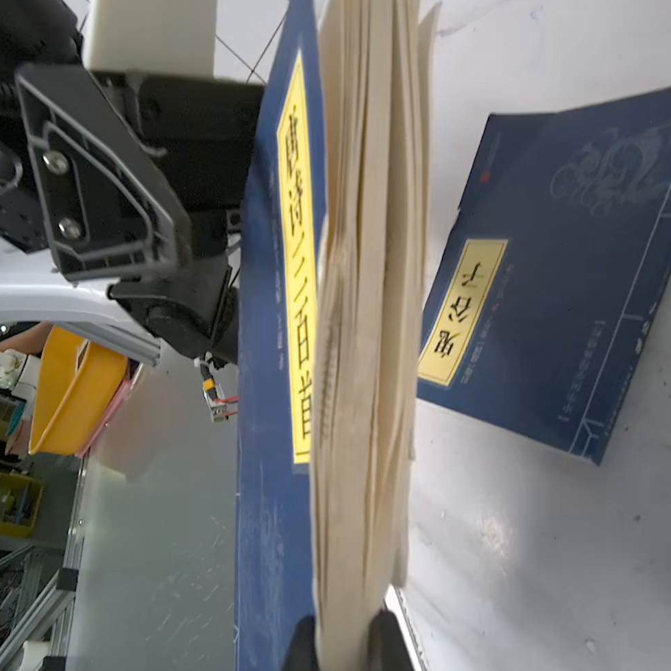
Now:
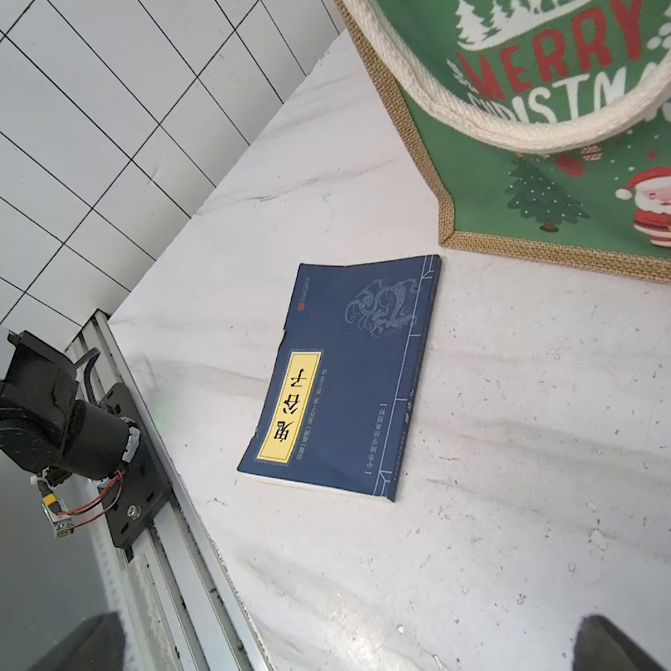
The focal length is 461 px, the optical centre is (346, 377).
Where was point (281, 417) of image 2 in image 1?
[445, 326]
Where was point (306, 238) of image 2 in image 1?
[500, 79]
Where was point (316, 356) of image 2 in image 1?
[500, 246]
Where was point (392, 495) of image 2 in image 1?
[598, 457]
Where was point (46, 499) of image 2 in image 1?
[206, 384]
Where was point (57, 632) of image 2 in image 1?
[215, 508]
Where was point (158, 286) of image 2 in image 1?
hidden
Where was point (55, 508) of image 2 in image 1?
[212, 393]
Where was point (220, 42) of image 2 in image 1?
out of view
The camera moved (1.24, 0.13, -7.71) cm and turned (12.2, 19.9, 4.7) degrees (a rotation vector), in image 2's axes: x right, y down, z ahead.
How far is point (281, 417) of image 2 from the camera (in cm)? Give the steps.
Same point in image 1: (445, 326)
Lens distortion: small
With the camera's turn undone = (445, 326) rotated by (-12.2, -19.9, -4.7) degrees = (282, 424)
Parallax in y = 424 - 417 = 7 px, too small to triangulate
Estimated depth ~ 37.4 cm
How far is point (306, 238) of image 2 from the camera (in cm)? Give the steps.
Same point in image 1: (500, 79)
Lens distortion: small, but non-square pixels can throw off triangulation
Estimated depth ~ 48.9 cm
